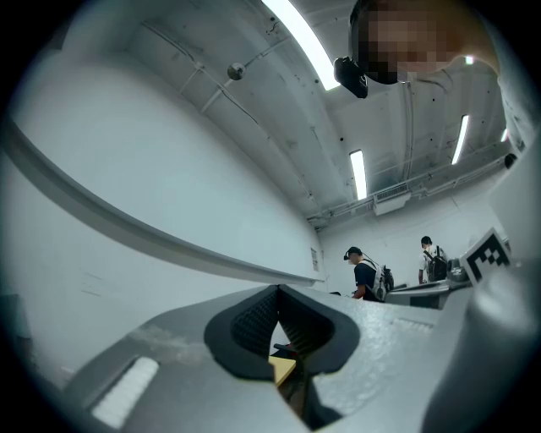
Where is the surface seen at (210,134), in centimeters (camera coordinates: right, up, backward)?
(-78.9, 105.9, -135.7)

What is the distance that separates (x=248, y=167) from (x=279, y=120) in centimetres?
87.8

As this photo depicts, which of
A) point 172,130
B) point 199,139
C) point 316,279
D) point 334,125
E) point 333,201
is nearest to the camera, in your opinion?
point 172,130

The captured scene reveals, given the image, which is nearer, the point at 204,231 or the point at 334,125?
the point at 204,231

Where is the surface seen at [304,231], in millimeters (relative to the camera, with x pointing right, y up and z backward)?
(760, -306, -2944)

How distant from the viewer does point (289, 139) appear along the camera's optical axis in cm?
193.1

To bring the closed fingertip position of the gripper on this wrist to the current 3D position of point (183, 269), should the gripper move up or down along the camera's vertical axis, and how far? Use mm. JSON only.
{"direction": "down", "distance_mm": 344}

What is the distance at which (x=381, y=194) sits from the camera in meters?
2.511

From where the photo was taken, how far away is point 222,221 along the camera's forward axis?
3.753 feet

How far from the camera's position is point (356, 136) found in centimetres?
185.5

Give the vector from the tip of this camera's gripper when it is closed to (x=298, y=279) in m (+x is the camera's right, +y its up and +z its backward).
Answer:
(0.493, -1.111, -2.159)

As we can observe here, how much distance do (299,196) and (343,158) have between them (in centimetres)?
117.8

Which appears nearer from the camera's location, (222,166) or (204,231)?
(204,231)

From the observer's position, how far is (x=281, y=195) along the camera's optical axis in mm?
2543

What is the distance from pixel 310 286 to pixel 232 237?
2.267m

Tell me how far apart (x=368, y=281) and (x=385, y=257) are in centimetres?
198.8

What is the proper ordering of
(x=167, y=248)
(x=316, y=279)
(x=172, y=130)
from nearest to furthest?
(x=167, y=248)
(x=172, y=130)
(x=316, y=279)

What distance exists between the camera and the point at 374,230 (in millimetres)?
2974

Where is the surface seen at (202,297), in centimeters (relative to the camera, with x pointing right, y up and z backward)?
(-57.0, -64.4, -86.9)

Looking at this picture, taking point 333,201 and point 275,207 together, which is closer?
point 275,207

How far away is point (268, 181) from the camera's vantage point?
225.8 centimetres

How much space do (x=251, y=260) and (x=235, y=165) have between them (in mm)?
1227

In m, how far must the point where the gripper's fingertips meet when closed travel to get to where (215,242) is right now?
1.031

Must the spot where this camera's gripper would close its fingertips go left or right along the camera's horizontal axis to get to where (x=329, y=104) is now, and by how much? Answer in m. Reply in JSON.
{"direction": "right", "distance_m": 0.870}

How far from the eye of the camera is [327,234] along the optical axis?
3702 millimetres

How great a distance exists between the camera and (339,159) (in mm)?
2081

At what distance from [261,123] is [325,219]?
283.3 centimetres
